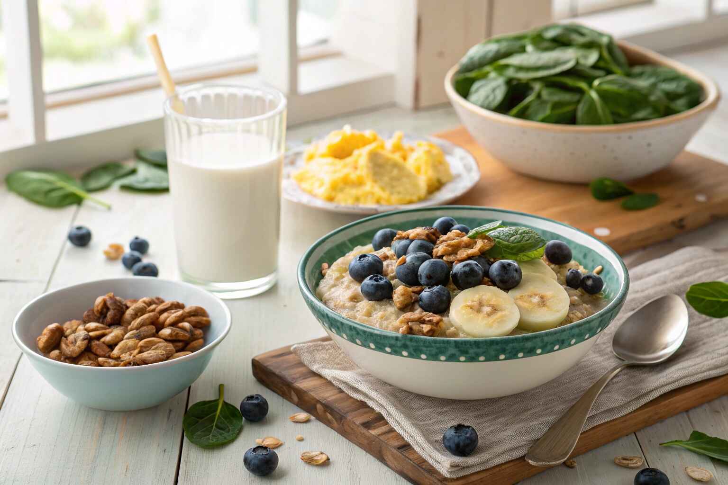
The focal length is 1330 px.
Looking at the drinking glass seen at 226,184 and the light blue bowl seen at 119,379, the one further back is the drinking glass.
The green and white polka dot bowl seen at 464,354 has a depth from the camera of 26.0 in.
From the viewpoint of this photo, the bowl of spinach seen at 578,103 is 38.0 in away.
